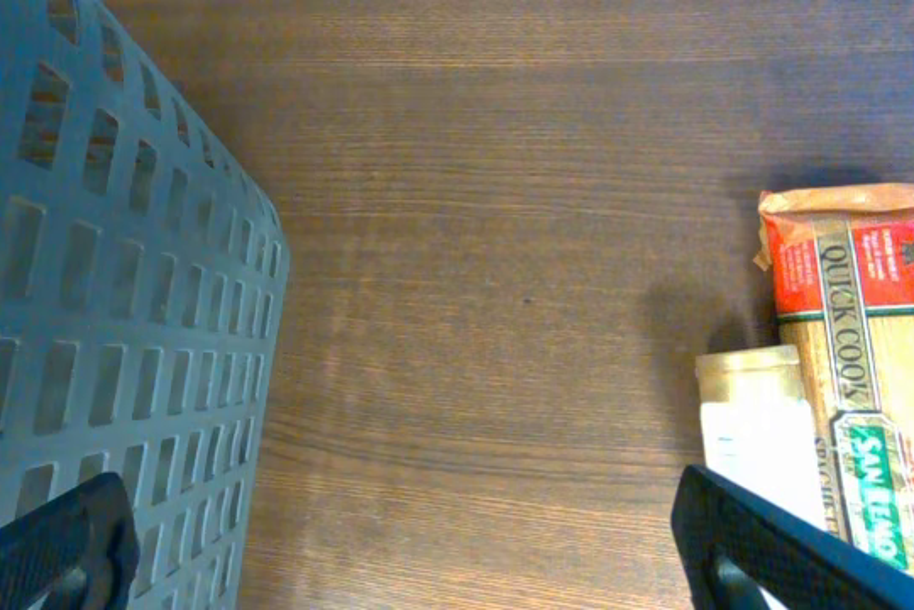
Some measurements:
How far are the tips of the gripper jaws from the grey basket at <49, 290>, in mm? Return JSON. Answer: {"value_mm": 124}
